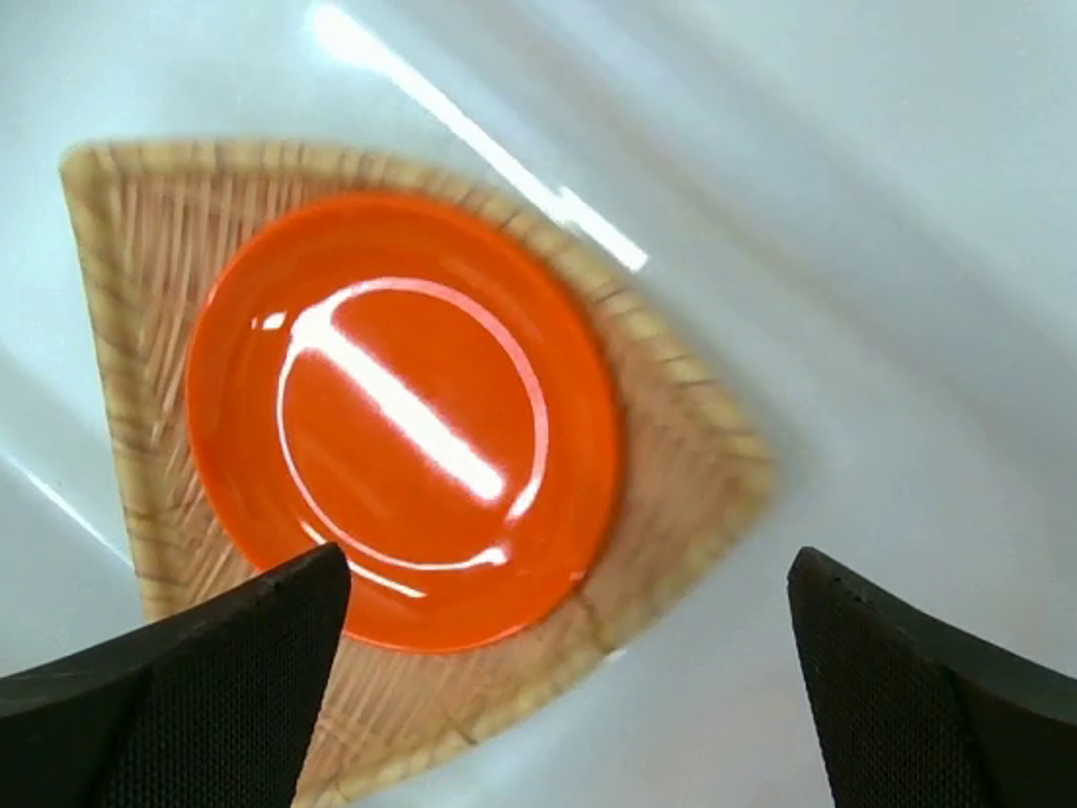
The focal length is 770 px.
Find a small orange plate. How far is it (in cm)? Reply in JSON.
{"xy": [398, 391], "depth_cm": 24.5}
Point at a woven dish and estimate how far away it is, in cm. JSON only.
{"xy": [164, 213], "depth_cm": 22.7}
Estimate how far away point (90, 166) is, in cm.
21.6
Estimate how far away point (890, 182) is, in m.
0.22
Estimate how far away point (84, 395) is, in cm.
29.8
